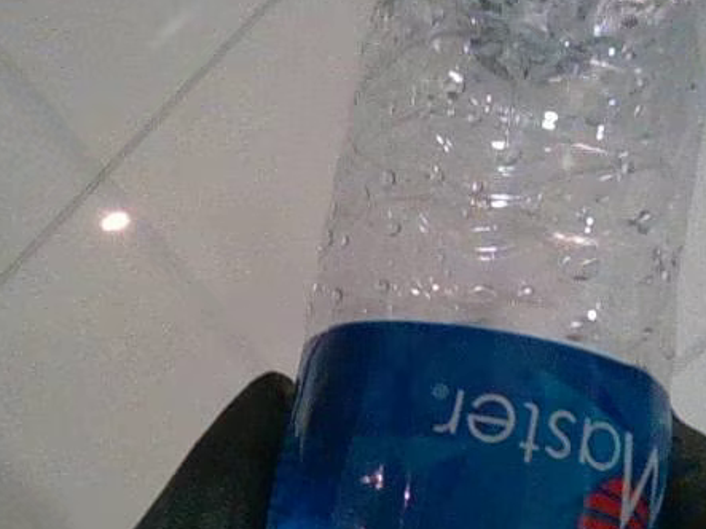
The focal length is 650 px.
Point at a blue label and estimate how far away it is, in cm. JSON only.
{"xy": [454, 448], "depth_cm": 6.8}
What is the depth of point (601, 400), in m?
0.071
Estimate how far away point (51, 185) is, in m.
0.703
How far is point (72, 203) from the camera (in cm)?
69.5
